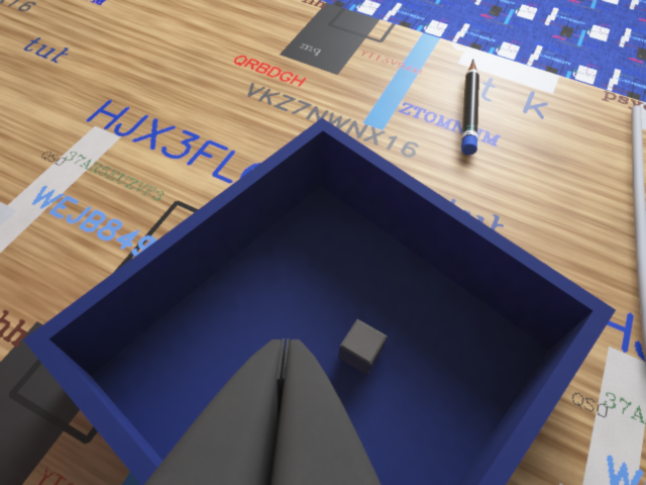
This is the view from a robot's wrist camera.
**Question:** Which one is farther, camera-wise: the pen near [470, 110] or the tray near [310, 284]?
**Answer:** the pen

**Question:** The block near [361, 347] is how far from the camera?
**Answer:** approximately 23.1 centimeters

**Question:** Say the depth of the spot at [468, 11].
**Answer:** approximately 186.4 centimeters

**Question:** Can you tell if the spot at [633, 27] is more than 80 centimeters away from the camera? Return a boolean.
**Answer:** true

**Question:** The spot at [177, 332]: less than 15 centimeters from camera? Return a boolean.
**Answer:** false

**Question:** From the camera's viewpoint, is the spot at [447, 32] closer in than the spot at [312, 128]? Return a boolean.
**Answer:** false

**Question:** Estimate the distance from the camera to the spot at [417, 395].
**Answer:** approximately 23.6 centimeters

**Question:** The pen near [470, 110] from the tray near [310, 284], distance?
**Answer:** approximately 17.1 centimeters

